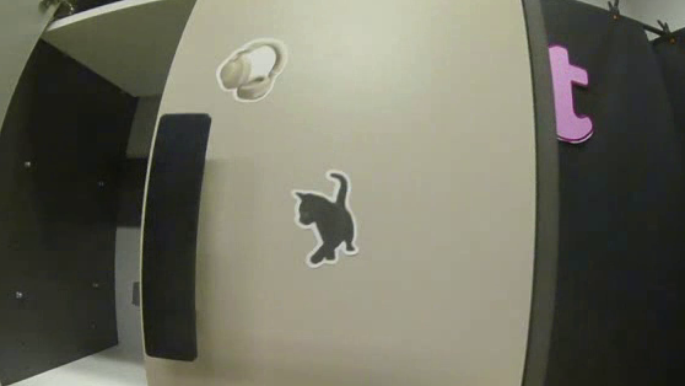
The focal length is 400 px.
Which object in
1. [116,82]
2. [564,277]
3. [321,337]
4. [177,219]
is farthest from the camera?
[564,277]

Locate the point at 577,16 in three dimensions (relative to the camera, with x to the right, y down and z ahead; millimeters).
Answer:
(639, -616, 867)

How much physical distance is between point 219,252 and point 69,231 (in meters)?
0.356

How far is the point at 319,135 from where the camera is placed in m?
0.242

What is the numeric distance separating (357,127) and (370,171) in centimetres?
3.4

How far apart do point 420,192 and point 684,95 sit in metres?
1.057

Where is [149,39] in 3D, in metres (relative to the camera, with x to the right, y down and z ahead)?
(-0.241, -0.222, 0.404)

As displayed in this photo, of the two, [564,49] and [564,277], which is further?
[564,49]

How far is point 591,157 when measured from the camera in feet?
2.538

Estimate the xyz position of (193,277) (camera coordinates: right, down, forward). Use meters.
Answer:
(-0.078, 0.046, 0.187)

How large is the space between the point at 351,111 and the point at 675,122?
1039mm

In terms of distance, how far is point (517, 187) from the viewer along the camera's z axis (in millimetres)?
244

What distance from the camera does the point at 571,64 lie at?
2.723 feet

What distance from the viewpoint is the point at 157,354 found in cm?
17.7

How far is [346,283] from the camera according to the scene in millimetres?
227

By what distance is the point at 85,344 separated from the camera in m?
0.423

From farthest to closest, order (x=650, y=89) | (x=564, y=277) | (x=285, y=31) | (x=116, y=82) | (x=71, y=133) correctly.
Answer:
(x=650, y=89) → (x=564, y=277) → (x=116, y=82) → (x=71, y=133) → (x=285, y=31)

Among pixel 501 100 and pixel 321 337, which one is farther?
pixel 501 100

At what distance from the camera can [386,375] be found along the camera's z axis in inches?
8.57

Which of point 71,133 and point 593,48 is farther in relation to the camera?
point 593,48

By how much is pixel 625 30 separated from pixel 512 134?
1084 mm

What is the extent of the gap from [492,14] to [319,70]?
153mm

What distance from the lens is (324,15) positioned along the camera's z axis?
0.260m
